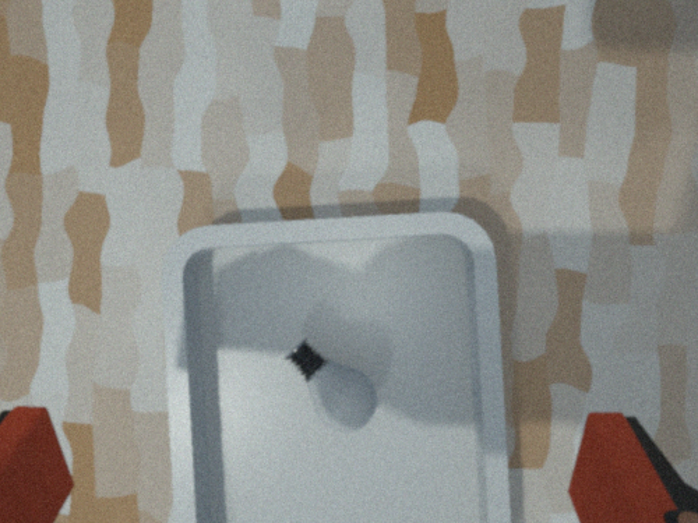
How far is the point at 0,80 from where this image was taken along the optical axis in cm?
22.4

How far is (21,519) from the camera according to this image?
0.106 m

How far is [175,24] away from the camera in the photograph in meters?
0.221

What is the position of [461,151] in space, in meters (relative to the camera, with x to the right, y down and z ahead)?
(0.044, -0.043, 0.217)

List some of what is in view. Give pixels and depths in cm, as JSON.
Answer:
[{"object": "tray", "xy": [356, 320], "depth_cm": 21.6}, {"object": "bulb", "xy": [335, 389], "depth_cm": 19.4}]

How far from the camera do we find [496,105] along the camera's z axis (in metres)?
0.217

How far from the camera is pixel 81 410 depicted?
0.223m

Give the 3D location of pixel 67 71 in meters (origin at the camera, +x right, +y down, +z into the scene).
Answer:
(-0.112, -0.076, 0.223)

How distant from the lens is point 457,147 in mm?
217

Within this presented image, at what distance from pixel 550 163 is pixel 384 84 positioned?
0.235 ft

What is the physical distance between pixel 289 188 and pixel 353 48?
0.061 metres

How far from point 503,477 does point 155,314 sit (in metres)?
0.144

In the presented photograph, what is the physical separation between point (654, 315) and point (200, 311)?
176 millimetres

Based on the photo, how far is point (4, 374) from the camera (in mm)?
224

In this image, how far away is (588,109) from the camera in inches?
8.48
